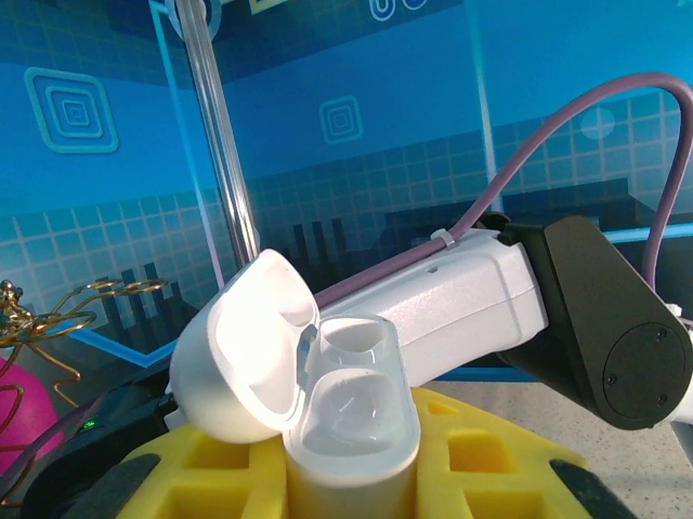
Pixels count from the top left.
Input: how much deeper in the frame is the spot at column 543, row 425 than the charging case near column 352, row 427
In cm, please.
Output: 48.7 cm
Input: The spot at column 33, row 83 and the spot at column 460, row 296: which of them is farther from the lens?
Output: The spot at column 33, row 83
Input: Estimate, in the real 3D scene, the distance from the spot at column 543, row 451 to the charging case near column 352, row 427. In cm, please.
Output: 3.1 cm
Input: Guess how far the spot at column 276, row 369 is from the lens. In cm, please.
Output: 7.7 cm
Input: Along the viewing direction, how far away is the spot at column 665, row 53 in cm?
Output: 56.2 cm
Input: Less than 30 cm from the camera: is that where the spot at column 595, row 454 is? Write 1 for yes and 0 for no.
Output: 0
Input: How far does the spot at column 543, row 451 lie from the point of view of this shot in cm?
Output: 6.8 cm
